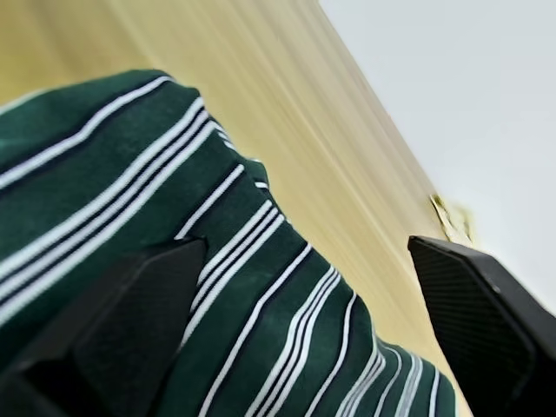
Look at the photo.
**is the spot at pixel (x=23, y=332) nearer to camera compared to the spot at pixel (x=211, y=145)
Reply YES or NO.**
YES

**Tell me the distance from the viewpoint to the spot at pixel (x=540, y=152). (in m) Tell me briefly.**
0.473 m.

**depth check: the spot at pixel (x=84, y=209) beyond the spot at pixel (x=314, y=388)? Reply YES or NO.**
NO

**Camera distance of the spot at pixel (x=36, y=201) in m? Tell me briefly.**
Approximately 0.079 m.

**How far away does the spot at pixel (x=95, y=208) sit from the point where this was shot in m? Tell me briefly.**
Somewhere near 0.088 m.

